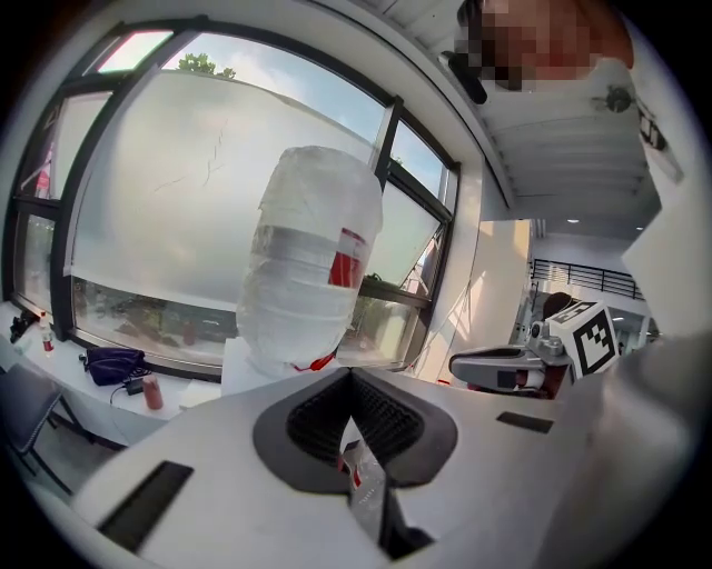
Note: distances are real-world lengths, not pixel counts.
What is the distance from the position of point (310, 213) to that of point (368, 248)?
0.477 feet

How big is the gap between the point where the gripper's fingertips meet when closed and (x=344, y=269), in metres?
0.20

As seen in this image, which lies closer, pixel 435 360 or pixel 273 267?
pixel 273 267

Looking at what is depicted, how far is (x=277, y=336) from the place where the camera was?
0.855ft

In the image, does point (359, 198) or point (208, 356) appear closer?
point (359, 198)

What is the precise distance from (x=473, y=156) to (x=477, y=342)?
1768mm

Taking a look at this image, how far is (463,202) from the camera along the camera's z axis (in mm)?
1356

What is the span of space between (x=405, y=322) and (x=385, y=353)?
1.203ft

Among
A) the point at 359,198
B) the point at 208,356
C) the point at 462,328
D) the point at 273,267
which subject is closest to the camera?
the point at 273,267

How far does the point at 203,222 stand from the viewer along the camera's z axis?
59.4 centimetres

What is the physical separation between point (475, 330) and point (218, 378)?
1690mm

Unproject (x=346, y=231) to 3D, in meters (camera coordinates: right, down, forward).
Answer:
(-0.015, -0.091, 0.282)

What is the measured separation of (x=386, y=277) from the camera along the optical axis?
124.3 cm

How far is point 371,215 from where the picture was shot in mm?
325

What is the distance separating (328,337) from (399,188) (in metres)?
1.18

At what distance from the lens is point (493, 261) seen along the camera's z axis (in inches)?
42.63

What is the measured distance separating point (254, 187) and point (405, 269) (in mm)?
1181

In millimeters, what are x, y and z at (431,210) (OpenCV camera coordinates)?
(648, -631, 1294)

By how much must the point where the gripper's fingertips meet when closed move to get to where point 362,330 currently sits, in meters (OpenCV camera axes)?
(0.050, 0.327, 1.235)

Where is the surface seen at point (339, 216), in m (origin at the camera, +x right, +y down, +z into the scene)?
(-0.026, -0.115, 0.271)

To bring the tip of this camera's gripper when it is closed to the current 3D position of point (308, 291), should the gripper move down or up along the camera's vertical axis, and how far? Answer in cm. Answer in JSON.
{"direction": "up", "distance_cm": 4.1}

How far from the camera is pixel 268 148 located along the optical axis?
66.5 centimetres

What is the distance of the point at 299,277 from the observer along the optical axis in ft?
0.84

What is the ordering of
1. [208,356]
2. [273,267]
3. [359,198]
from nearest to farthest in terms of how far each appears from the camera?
[273,267], [359,198], [208,356]

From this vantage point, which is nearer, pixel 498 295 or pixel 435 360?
pixel 498 295

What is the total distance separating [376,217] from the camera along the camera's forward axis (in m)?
0.34

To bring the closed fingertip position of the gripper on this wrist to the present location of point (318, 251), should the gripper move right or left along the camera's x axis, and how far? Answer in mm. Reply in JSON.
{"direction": "left", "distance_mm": 66}
